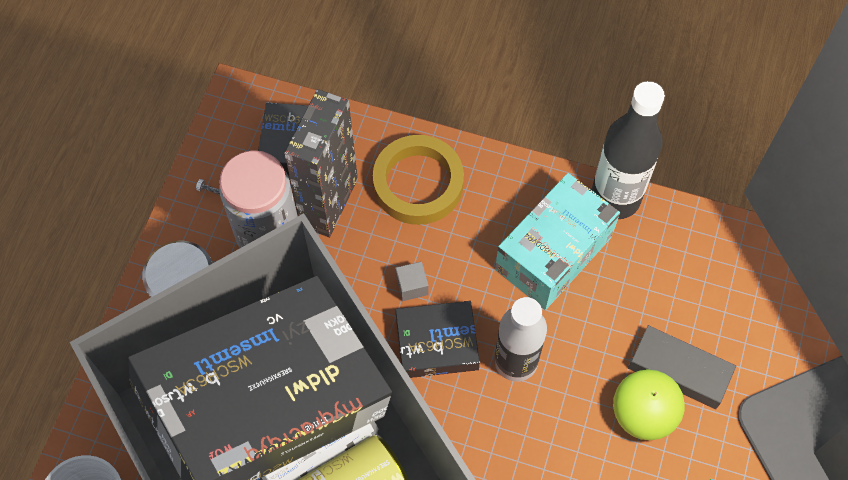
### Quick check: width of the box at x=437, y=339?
0.08 m wide.

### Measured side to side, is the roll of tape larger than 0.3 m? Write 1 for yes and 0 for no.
0

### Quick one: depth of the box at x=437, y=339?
About 1.32 m.

